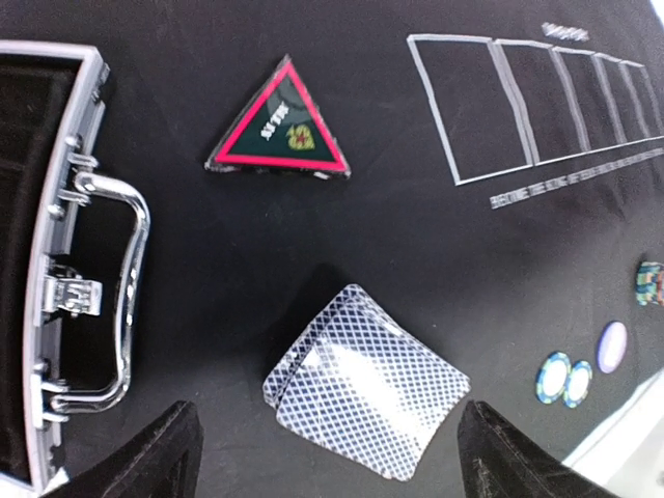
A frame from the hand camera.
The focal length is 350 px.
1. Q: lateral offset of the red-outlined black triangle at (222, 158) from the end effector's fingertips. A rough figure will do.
left: 48 mm
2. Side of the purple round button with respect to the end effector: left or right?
right
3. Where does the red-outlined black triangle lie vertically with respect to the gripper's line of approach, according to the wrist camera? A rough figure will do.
up: 58 mm
